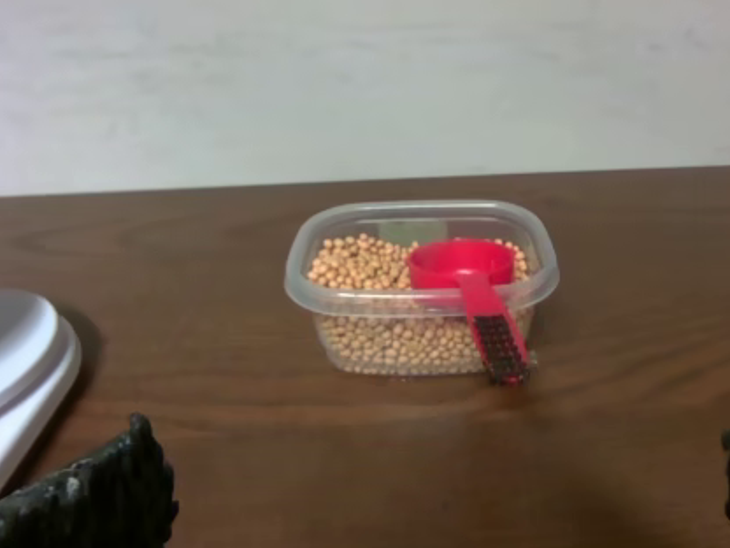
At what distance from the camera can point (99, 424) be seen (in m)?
0.347

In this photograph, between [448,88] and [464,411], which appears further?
[448,88]

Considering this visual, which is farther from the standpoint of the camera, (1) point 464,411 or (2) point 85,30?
(2) point 85,30

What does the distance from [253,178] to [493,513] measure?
0.454m

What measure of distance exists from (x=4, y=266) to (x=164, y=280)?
0.149 meters

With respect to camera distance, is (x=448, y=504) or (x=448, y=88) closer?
(x=448, y=504)

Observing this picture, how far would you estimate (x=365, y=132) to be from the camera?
59.5cm

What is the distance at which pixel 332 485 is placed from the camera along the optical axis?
29.4 centimetres

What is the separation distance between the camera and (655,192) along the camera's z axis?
0.553 m

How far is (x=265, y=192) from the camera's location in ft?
2.013

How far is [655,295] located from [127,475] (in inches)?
15.85

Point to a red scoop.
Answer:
[465, 267]

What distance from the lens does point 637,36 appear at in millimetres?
535

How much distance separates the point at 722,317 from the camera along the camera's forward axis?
374 mm

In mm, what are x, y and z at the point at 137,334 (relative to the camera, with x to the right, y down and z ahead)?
(-157, 42, 418)

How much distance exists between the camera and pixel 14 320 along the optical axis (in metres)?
0.374

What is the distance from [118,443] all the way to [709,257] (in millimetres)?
478

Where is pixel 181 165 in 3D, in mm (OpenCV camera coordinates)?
(-189, -113, 620)
